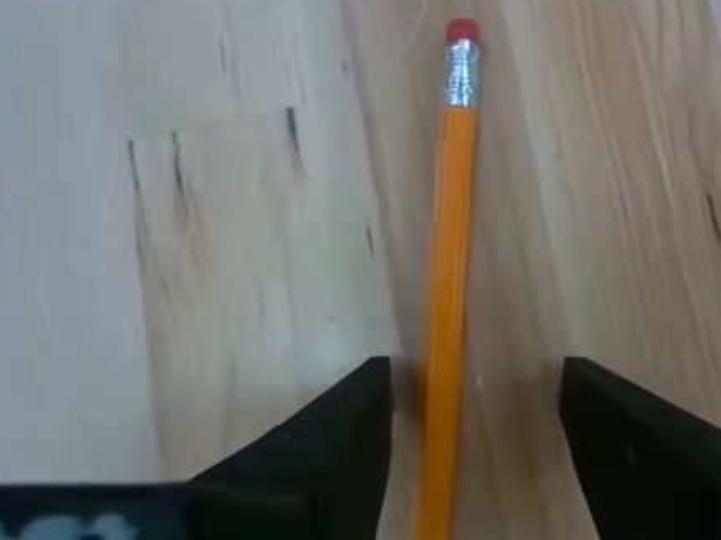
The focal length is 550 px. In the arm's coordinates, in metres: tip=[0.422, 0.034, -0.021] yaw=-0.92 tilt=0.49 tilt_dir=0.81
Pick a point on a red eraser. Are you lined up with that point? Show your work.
Red eraser: pixel (462, 33)
Going straight down, the gripper lands at: (484, 384)
Gap right in the image ≈ -0.003 m
Gap up in the image ≈ 0.061 m
Image right, in the arm's axes = (cos(yaw), sin(yaw)) = (cos(-0.92), sin(-0.92)) = (0.606, -0.796)
Image up, in the arm's axes = (-sin(yaw), cos(yaw)) = (0.796, 0.606)
Move = gap right × image right + gap up × image up = -0.003 × (0.606, -0.796) + 0.061 × (0.796, 0.606) = (0.047, 0.039) m
Target = tip + move = (0.422, 0.034) + (0.047, 0.039) = (0.469, 0.073) m
Length of the move = √(0.047² + 0.039²) = 0.061 m
Lined up (within 0.02 m)? 0.061 ≥ 0.02, so no
